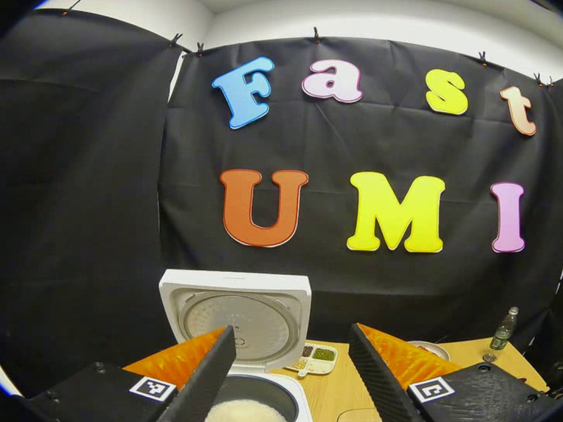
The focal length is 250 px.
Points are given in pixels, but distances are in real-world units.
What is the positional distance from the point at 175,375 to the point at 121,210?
806 millimetres

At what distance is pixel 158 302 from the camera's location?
0.815 metres

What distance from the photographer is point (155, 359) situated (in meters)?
0.089

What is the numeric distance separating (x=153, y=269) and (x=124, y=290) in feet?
0.511

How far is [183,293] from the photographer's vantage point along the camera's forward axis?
1.041 feet

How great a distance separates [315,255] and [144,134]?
2.586 ft

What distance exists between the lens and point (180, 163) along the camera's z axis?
865 millimetres

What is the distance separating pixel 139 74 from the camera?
0.681 metres

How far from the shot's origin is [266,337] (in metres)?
0.350

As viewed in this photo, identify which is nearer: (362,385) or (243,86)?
(362,385)

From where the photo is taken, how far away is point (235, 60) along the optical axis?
84.2cm

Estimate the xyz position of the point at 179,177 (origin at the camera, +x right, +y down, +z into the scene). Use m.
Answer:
(-0.384, -0.144, 0.865)

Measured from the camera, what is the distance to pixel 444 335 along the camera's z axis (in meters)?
0.682

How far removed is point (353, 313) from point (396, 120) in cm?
77.4

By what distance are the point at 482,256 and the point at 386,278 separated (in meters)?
0.376

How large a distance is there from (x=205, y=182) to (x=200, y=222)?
0.544 ft

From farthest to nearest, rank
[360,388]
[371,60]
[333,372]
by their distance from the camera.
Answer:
[371,60]
[333,372]
[360,388]

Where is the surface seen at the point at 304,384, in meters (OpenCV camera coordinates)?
(0.046, 0.483, 0.465)

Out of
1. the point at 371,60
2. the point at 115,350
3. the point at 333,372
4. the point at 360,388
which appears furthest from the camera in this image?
the point at 371,60

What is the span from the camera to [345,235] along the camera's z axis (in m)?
0.783

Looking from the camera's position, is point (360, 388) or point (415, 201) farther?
point (415, 201)

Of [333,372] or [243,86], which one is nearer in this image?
[333,372]

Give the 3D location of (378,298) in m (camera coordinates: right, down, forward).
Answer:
(0.324, 0.335, 0.740)
